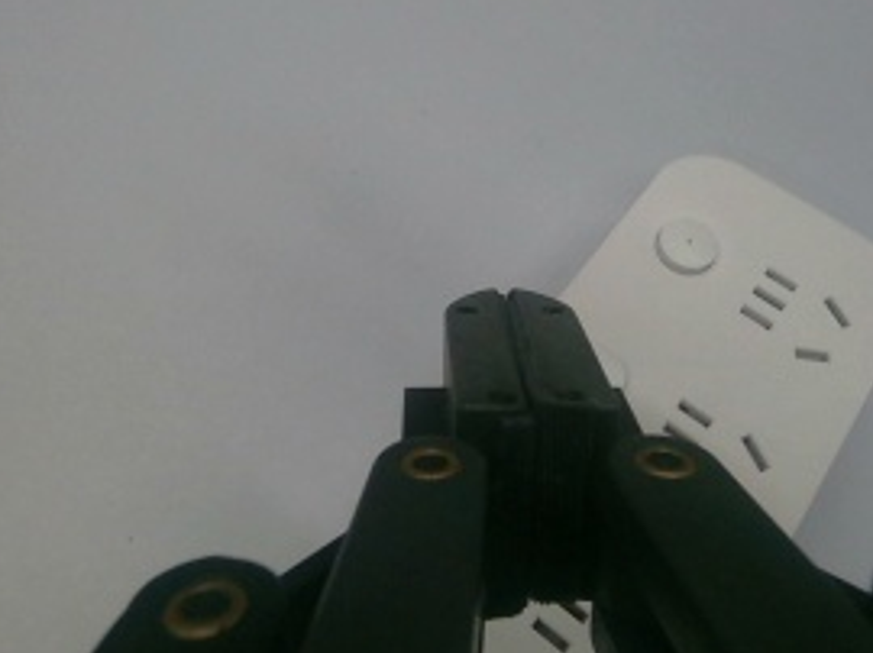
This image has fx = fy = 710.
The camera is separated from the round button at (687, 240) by 6 inches.
